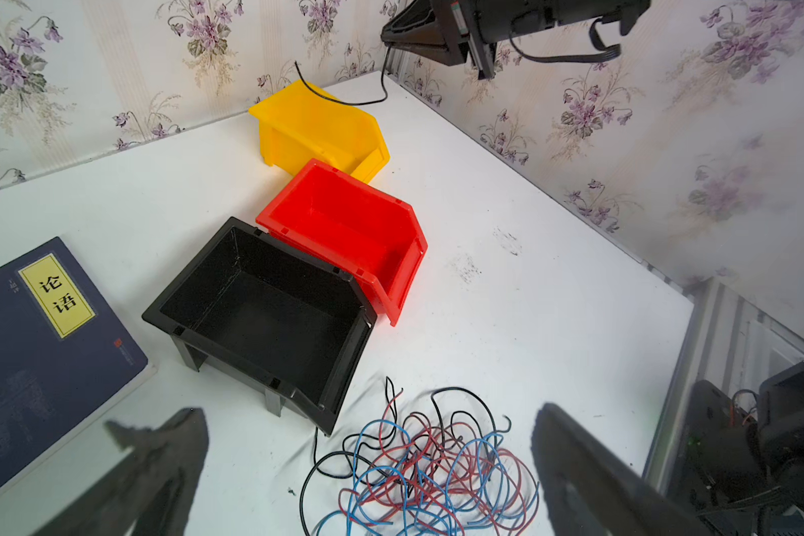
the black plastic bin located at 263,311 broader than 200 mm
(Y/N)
N
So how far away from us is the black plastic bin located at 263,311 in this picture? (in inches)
Roughly 14.8 in.
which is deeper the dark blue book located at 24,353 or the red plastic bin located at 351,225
Looks like the red plastic bin.
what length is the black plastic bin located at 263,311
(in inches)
I make the black plastic bin located at 263,311 about 7.2 in.
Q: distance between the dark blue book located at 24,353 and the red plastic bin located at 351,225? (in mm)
It comes to 342 mm.
